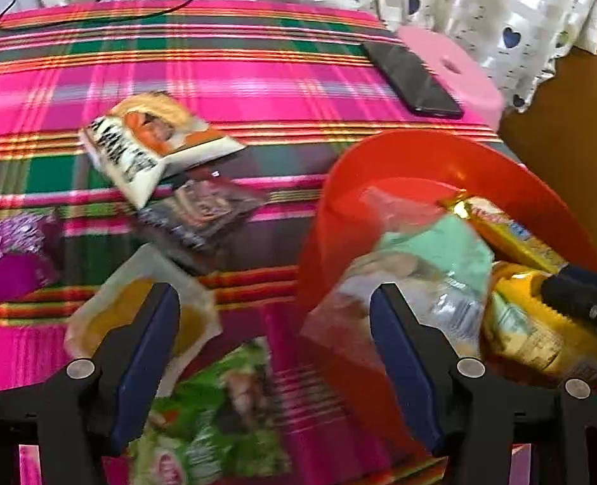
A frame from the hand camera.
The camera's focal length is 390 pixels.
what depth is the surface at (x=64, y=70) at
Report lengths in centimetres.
In this image, the depth of the surface at (x=64, y=70) is roughly 31.2 cm.
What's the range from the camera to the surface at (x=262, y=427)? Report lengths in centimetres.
From the viewpoint of this photo, the surface at (x=262, y=427) is 16.5 cm away.
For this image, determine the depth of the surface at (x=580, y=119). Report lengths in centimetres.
The estimated depth of the surface at (x=580, y=119) from the camera is 78.1 cm.
